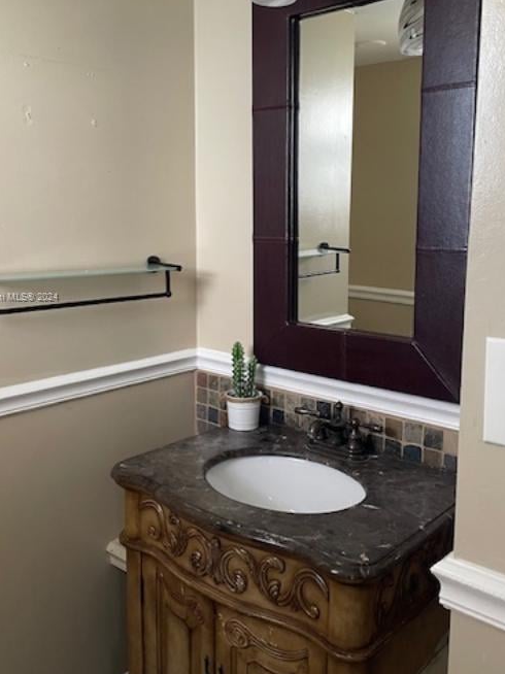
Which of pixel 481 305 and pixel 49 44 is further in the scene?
pixel 49 44

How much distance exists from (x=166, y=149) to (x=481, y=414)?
138 centimetres

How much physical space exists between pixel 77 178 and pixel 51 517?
902mm

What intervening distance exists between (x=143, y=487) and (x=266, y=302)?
62cm

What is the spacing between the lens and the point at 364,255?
1.70 m

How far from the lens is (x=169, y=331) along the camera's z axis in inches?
79.3

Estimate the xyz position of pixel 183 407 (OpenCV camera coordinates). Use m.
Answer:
(-0.22, 0.22, 2.10)

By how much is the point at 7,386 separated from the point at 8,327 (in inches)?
5.9

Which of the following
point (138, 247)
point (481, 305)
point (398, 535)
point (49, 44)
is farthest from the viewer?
point (138, 247)

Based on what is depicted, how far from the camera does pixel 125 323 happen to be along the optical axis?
74.4 inches

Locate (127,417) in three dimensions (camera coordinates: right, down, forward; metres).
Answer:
(-0.37, 0.23, 1.94)

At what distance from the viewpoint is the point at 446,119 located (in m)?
1.45

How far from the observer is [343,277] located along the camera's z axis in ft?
5.72

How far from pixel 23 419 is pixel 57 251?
44 centimetres

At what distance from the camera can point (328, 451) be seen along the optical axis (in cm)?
170

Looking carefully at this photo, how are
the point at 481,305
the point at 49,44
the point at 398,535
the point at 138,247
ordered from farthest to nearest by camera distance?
1. the point at 138,247
2. the point at 49,44
3. the point at 398,535
4. the point at 481,305

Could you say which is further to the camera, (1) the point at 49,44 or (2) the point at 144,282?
(2) the point at 144,282

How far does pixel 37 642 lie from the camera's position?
1.81 meters

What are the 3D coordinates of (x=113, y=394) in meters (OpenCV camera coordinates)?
(-0.39, 0.16, 1.89)

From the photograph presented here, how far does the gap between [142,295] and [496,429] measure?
4.20ft

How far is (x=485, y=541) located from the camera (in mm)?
834

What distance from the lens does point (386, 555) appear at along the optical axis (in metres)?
1.22
